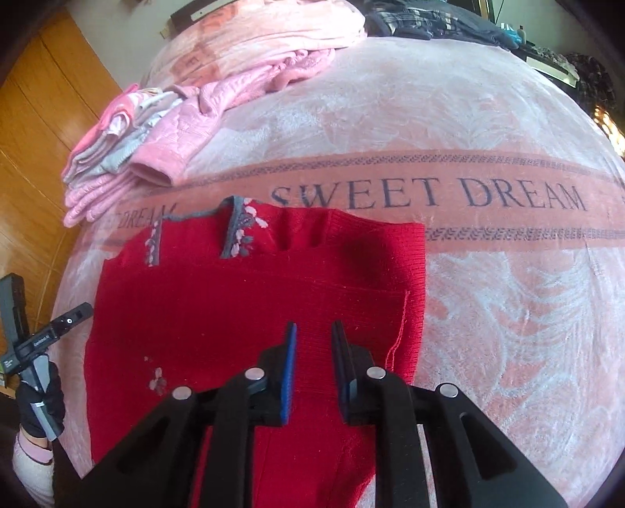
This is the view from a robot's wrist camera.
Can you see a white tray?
No
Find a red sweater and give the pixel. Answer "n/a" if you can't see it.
242,313
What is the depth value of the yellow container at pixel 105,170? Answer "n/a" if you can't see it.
n/a
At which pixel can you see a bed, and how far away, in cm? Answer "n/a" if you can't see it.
488,117, 24.1 cm
